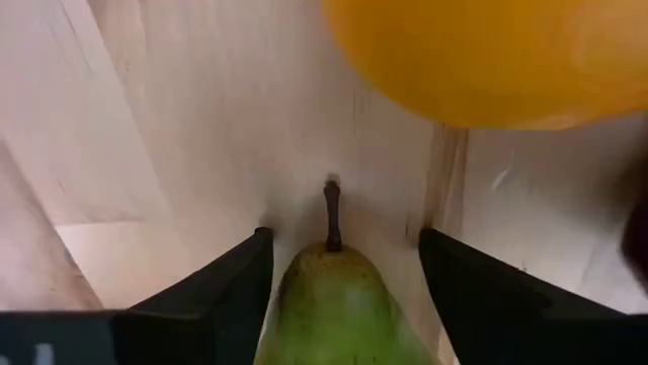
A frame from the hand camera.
Q1. How far away is the green pear located at column 334, row 304 from the hand's fingertips? Round it. Spell it out.
A1. One inch.

